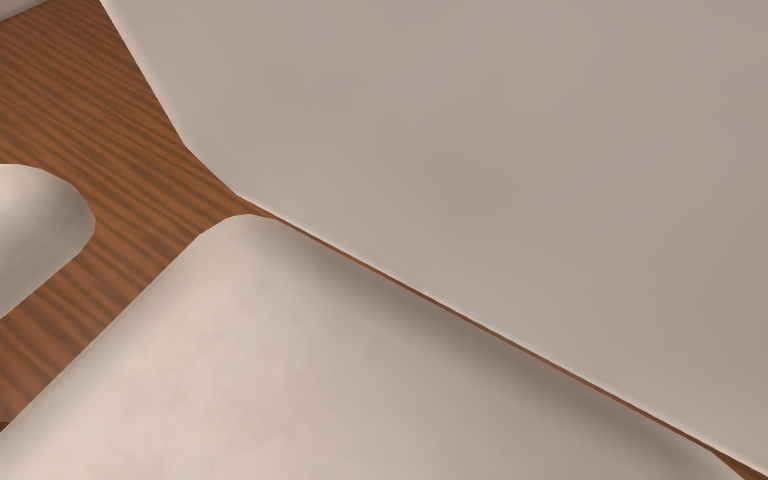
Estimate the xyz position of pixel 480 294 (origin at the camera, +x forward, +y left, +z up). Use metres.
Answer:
(0.282, -0.078, -0.044)

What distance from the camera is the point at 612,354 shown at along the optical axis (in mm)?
252

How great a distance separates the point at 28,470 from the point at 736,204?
2.098ft

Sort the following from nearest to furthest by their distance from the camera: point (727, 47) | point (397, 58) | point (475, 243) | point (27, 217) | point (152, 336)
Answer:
point (727, 47)
point (397, 58)
point (475, 243)
point (27, 217)
point (152, 336)

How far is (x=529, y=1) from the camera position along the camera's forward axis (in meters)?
0.117

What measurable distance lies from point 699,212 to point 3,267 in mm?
583

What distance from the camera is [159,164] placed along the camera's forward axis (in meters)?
1.508

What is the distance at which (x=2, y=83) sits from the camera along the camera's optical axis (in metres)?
1.714

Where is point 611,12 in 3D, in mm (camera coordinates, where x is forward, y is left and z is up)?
(109, -71, 71)

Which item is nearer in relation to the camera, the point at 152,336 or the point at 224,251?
the point at 152,336

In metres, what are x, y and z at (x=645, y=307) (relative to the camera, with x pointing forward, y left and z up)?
(0.199, -0.149, -0.038)

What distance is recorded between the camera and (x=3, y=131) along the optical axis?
1.556 metres

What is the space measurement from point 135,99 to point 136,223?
0.761 meters

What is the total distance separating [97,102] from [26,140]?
33.0 cm

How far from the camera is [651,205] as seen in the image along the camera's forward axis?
0.493 ft

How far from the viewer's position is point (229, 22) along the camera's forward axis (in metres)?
0.193

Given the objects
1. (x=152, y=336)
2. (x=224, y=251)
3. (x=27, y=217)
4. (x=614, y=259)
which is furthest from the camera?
(x=224, y=251)

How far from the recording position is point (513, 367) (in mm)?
480

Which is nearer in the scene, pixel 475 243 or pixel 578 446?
pixel 475 243

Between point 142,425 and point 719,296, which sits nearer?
point 719,296

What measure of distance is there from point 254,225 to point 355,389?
30.7cm

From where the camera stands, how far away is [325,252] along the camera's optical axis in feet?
1.909

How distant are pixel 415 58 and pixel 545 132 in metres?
0.065
